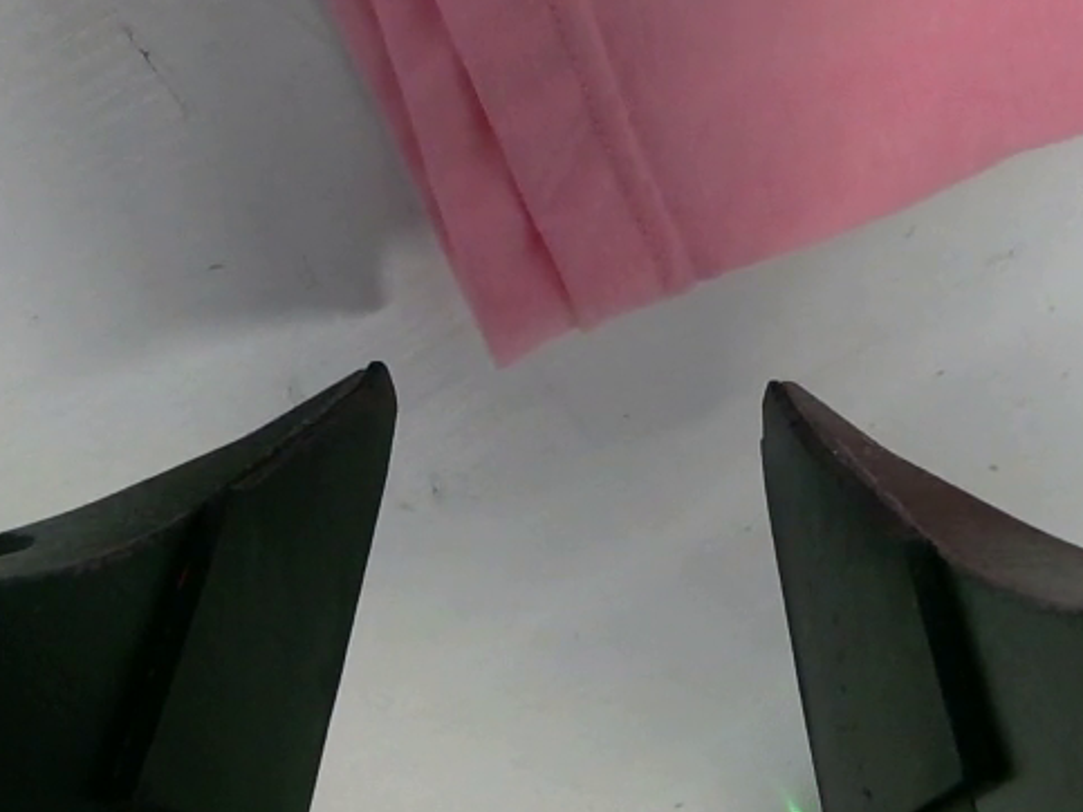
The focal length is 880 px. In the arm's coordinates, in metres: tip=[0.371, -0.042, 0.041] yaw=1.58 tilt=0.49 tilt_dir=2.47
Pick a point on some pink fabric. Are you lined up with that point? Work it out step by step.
Pink fabric: at (682, 7)
Going straight down, the gripper lands at: (545, 335)
Offset right in the picture ≈ 0.028 m
Offset up in the picture ≈ 0.058 m
Picture right, in the arm's axes = (cos(yaw), sin(yaw)) = (cos(1.58), sin(1.58)) = (-0.009, 1.000)
Picture up, in the arm's axes = (-sin(yaw), cos(yaw)) = (-1.000, -0.009)
Move = offset right × picture right + offset up × picture up = 0.028 × (-0.009, 1.000) + 0.058 × (-1.000, -0.009) = (-0.058, 0.027) m
Goal = tip + move = (0.371, -0.042) + (-0.058, 0.027) = (0.313, -0.015) m
Length of the move = √((-0.058)² + 0.027²) = 0.064 m
Lined up (within 0.02 m)? 0.064 ≥ 0.02, so no
